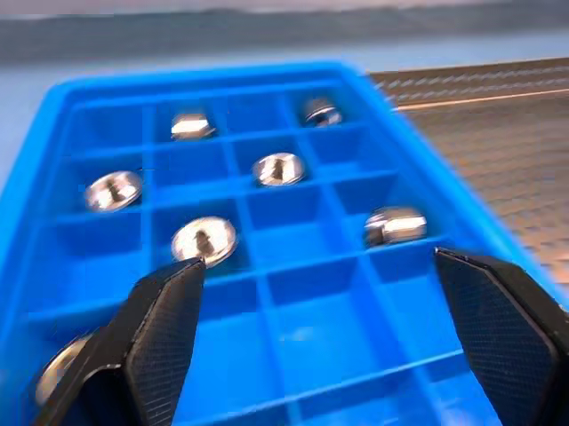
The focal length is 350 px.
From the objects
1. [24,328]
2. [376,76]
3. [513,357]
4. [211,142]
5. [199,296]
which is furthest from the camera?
[376,76]

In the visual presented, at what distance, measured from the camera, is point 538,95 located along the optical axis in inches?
17.07

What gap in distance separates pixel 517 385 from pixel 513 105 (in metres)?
0.447

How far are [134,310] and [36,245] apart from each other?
5.02 inches

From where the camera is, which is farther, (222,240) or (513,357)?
(222,240)

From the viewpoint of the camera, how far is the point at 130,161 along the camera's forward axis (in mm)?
225

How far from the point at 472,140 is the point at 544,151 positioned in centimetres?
7.3

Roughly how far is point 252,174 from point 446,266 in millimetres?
180

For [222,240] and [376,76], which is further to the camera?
[376,76]

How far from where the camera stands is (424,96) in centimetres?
38.7

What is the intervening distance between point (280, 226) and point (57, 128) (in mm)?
147

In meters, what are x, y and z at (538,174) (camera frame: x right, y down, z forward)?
(0.236, -0.041, 0.325)

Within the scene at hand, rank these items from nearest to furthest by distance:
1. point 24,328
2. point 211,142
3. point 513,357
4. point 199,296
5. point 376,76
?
point 513,357 < point 199,296 < point 24,328 < point 211,142 < point 376,76

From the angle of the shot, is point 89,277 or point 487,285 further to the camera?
point 89,277

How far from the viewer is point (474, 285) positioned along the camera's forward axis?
0.082 metres

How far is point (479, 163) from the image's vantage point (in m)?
0.327

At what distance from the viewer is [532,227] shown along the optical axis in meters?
0.272

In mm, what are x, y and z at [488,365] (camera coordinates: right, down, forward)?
(45, 33, 78)

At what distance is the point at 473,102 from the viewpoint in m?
0.410

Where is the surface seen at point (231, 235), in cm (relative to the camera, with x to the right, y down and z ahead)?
(-3.1, 1.0, 19.9)

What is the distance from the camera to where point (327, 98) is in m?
0.285

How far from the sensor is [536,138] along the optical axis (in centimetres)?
36.7

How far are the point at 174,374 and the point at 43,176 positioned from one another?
15.7cm
